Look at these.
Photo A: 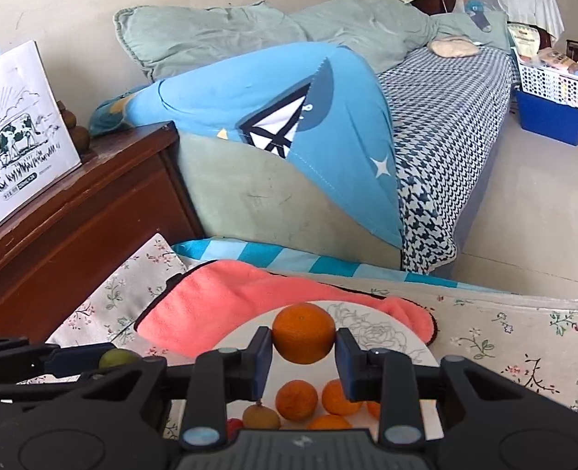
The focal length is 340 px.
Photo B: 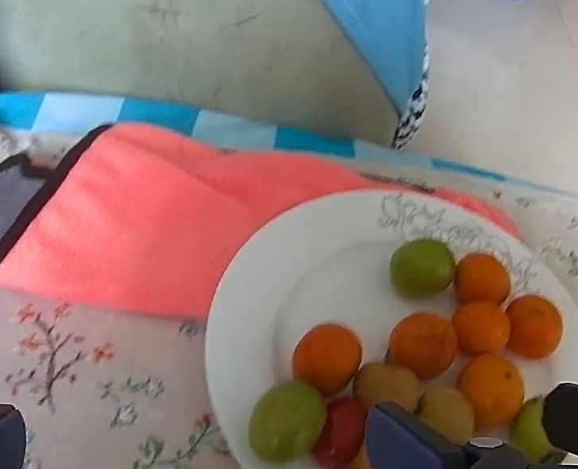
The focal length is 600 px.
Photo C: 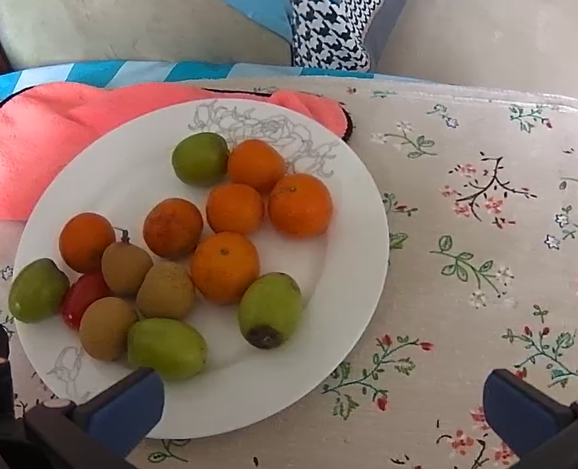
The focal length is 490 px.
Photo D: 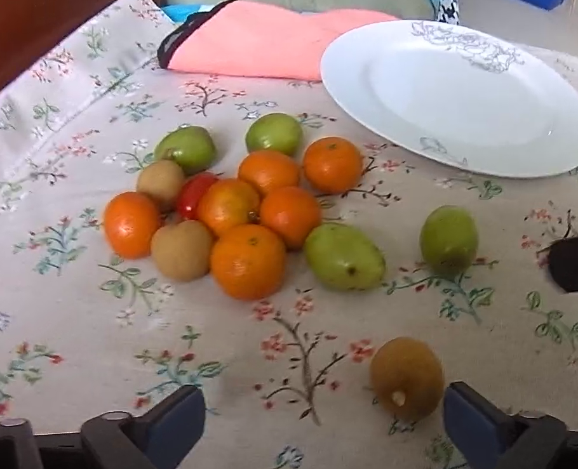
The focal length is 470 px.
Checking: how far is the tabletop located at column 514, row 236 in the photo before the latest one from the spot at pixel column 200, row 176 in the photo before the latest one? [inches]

approximately 7.0 inches

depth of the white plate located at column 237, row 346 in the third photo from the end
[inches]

approximately 10.1 inches

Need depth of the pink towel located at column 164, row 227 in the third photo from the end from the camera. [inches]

approximately 11.5 inches

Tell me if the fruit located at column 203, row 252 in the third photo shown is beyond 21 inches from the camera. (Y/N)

N

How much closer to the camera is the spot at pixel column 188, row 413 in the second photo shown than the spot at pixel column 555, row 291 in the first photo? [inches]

14.0 inches

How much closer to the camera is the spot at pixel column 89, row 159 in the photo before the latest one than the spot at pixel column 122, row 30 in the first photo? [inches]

12.8 inches

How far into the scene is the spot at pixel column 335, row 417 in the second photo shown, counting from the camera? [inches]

approximately 9.2 inches

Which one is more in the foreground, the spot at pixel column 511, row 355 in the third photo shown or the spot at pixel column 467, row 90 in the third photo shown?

the spot at pixel column 511, row 355 in the third photo shown

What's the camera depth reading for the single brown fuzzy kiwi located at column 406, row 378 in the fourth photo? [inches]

approximately 6.3 inches

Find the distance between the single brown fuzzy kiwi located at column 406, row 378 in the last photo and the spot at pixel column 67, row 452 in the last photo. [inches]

approximately 4.6 inches

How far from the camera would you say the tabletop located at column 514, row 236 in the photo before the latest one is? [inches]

approximately 10.0 inches

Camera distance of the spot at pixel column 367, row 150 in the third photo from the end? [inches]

approximately 16.3 inches

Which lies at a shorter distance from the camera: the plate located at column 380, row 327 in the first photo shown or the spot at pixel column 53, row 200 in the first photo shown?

the plate located at column 380, row 327 in the first photo shown

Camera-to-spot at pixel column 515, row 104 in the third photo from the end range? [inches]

approximately 45.2 inches

